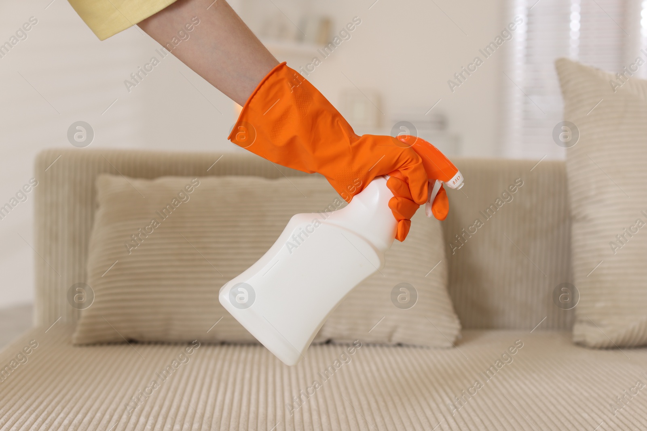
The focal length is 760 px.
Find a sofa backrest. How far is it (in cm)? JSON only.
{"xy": [477, 265], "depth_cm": 123.6}
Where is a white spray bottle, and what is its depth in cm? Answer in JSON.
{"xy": [322, 262], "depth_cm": 77.3}
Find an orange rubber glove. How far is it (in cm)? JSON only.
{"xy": [327, 144], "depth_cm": 77.1}
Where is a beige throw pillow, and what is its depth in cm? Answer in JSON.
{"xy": [226, 239], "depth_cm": 108.9}
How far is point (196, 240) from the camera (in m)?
1.089
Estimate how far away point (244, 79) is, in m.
0.772
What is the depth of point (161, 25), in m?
0.780
